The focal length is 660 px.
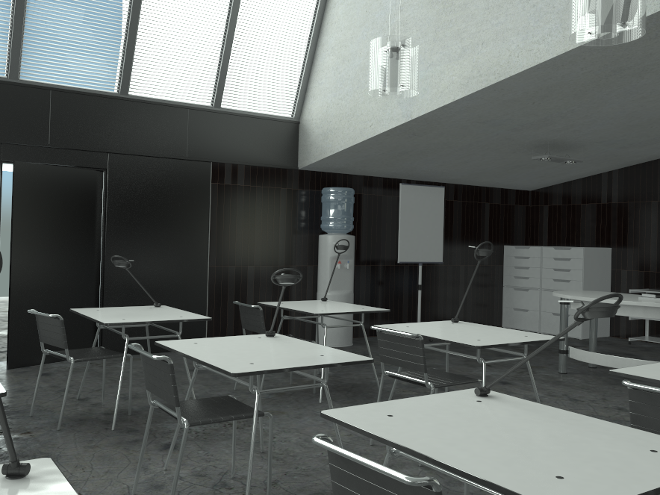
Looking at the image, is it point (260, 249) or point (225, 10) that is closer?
point (225, 10)

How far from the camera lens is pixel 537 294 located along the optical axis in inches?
353

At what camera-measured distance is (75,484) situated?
3154 millimetres

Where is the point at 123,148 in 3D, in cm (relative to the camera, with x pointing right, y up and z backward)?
(-202, 96, -642)

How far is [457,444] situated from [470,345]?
176 centimetres

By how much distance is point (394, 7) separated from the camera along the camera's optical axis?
6.25 meters

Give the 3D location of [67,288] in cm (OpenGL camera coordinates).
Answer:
(-244, -38, -613)

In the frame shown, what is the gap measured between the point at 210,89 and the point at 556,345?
16.2ft

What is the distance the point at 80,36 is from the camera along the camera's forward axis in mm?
6085

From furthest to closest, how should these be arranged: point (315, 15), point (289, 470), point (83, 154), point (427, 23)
point (315, 15)
point (83, 154)
point (427, 23)
point (289, 470)

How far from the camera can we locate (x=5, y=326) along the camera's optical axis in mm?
8328

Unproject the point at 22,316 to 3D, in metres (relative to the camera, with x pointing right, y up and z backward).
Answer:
(-2.70, -0.60, -5.78)

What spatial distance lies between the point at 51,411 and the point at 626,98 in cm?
521

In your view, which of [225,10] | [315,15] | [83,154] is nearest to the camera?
[83,154]

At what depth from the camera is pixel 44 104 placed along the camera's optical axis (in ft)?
19.7

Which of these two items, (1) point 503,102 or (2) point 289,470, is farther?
(1) point 503,102

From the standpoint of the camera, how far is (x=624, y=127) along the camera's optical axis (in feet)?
21.9

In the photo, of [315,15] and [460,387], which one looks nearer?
[460,387]

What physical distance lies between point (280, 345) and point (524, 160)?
5.42 metres

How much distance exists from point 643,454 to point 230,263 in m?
5.71

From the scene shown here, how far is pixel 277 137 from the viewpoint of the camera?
7.40m

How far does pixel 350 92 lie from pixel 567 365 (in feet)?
11.4

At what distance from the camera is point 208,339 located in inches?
135
